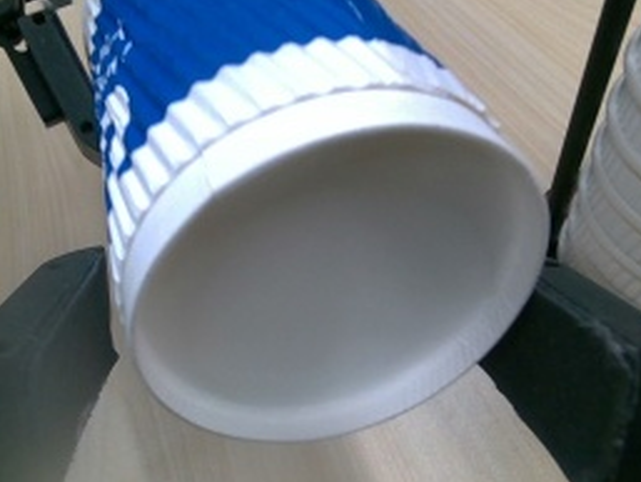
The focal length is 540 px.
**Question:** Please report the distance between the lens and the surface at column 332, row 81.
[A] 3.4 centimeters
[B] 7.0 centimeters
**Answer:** [B] 7.0 centimeters

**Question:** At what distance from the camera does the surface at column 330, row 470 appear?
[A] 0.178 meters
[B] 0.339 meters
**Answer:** [A] 0.178 meters

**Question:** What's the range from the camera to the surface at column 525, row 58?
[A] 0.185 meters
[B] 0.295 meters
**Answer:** [B] 0.295 meters

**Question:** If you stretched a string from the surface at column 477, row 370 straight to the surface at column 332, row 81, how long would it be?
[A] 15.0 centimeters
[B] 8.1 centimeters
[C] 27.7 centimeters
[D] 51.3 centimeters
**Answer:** [A] 15.0 centimeters

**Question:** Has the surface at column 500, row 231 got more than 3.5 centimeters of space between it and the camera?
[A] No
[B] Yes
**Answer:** [B] Yes

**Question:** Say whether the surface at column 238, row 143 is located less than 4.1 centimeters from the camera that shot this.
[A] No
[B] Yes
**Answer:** [A] No

